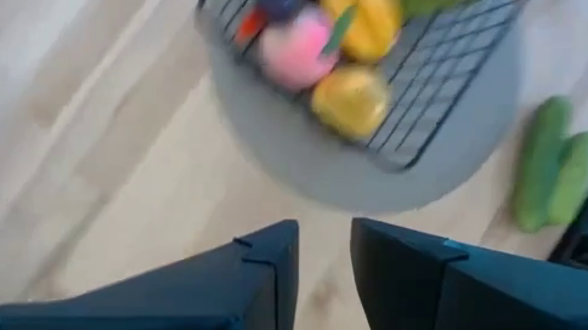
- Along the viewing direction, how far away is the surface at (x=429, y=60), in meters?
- 0.463m
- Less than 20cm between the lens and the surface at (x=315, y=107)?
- no
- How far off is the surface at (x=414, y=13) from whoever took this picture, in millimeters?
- 433mm
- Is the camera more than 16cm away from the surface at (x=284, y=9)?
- yes
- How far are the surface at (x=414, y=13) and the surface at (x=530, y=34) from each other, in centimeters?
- 17.2cm
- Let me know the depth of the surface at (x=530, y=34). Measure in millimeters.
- 493mm
